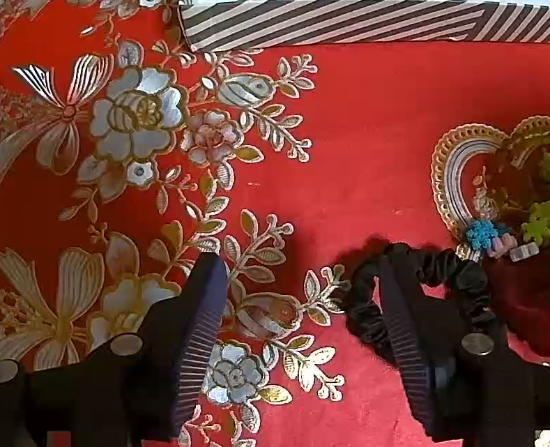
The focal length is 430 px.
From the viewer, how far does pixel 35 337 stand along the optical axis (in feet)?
0.560

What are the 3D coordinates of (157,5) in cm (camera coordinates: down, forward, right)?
(-11.8, 21.0, -6.8)

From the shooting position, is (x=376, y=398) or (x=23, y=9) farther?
(x=23, y=9)

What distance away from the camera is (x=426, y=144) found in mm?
191

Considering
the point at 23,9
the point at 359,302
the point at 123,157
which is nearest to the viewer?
the point at 359,302

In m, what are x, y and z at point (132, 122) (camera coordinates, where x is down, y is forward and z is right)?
(-0.046, 0.194, -0.069)

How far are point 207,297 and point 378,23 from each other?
15.2 centimetres

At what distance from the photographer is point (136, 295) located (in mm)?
176

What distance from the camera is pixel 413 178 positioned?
0.187 meters

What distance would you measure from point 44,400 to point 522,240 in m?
0.182

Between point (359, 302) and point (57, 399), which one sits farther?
point (359, 302)

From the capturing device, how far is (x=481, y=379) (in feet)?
0.230

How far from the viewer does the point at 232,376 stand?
16.9 cm

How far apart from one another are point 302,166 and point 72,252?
4.42 inches

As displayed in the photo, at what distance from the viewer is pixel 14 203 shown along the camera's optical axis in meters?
0.185

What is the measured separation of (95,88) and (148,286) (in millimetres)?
104

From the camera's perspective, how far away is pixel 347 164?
189 millimetres

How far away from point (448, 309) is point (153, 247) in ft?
0.420

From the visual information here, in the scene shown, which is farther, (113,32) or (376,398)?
(113,32)

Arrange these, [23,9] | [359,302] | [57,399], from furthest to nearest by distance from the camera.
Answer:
[23,9], [359,302], [57,399]

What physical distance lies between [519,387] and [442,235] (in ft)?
0.403

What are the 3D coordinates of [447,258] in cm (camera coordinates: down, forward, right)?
(1.6, 16.7, 7.1)

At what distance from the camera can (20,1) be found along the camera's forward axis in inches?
8.40
